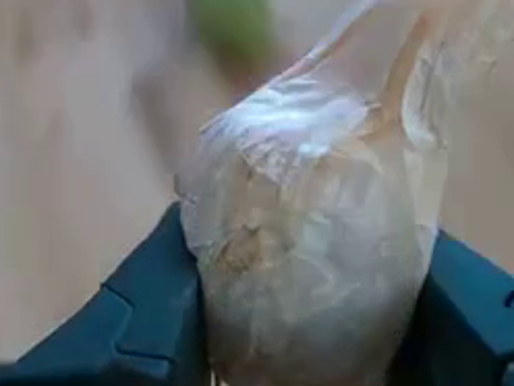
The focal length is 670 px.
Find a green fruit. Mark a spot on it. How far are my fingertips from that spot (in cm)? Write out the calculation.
Where the fingertips would meet: at (309, 232), depth ≈ 10.9 cm
Green fruit: at (229, 9), depth ≈ 31.9 cm
Forward = object depth - fingertip depth = 31.9 - 10.9 = 21.0 cm
Right of the fingertips ≈ -1.8 cm
Down from the fingertips ≈ -7.0 cm
Distance = sqrt(forward^2 + right^2 + down^2) = sqrt(21.0^2 + (-1.8)^2 + (-7.0)^2) = 22.2 cm
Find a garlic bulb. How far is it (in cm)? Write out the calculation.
Location: (311, 177)
Opposite edges: (237, 105), (443, 188)
Size in the image = sqrt((443 - 237)^2 + (188 - 105)^2) = 222 px
Actual size ≈ 2.8 cm
Depth = focal length * actual size / size in the image = 670 * 2.8 / 222 = 8.5 cm
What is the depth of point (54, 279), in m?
0.29
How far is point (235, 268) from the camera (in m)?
0.08
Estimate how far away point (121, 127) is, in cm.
32.8
